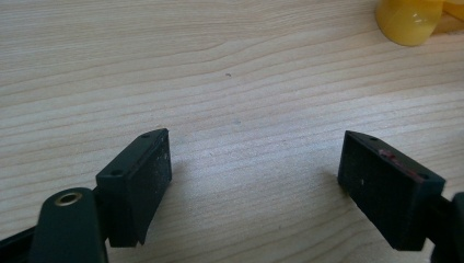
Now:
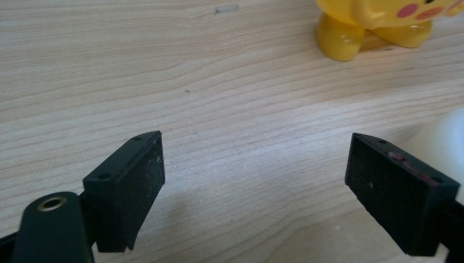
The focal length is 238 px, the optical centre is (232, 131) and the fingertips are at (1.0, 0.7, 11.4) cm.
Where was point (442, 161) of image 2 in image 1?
out of view
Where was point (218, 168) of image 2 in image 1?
[263, 164]
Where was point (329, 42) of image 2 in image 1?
[395, 22]
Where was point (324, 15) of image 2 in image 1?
out of view
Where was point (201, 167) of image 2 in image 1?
[244, 162]
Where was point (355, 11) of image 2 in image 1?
out of view
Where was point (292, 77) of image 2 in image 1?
[349, 63]
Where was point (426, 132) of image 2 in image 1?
out of view
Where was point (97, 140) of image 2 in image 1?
[130, 125]
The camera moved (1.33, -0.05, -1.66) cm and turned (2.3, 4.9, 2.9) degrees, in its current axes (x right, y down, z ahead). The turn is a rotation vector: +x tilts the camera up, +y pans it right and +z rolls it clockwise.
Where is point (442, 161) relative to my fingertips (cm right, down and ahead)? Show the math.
In image 1: out of view, so can't triangulate
Depth by eye ≈ 11.2 cm
Right of the camera = (x - centre x) * depth / focal length = (442 - 232) * 11.2 / 238 = 9.9 cm
Down from the camera = (y - centre y) * depth / focal length = (161 - 131) * 11.2 / 238 = 1.4 cm
From the fingertips = (right, down, depth) - fingertips = (9.9, 1.4, 11.2) - (1.0, 0.7, 11.4) = (8.9, 0.7, -0.2) cm
Between the fingers? no
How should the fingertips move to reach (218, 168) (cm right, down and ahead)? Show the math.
In image 1: (263, 164)
Lens distortion: small
Corrected for the turn = (263, 164) rotated by (-2.3, -4.9, -2.9) degrees = (244, 172)
Parallax in x = 244 - 218 = 26 px
Pixels from centre = 244 - 232 = 12 px
Depth = (focal length * move right - pixels from centre * move ahead) / parallax = (238 * 1.33 - 12 * (-1.66)) / 26 = (316.54 - (-19.92)) / 26 = 336.46 / 26 = 12.9 cm
Right of the camera = (x - centre x) * depth / focal length = (218 - 232) * 12.9 / 238 = -0.8 cm
Down from the camera = (y - centre y) * depth / focal length = (168 - 131) * 12.9 / 238 = 2.0 cm
From the fingertips = (right, down, depth) - fingertips = (-0.8, 2.0, 12.9) - (1.0, 0.7, 11.4) = (-1.8, 1.3, 1.5) cm
Between the fingers? maybe
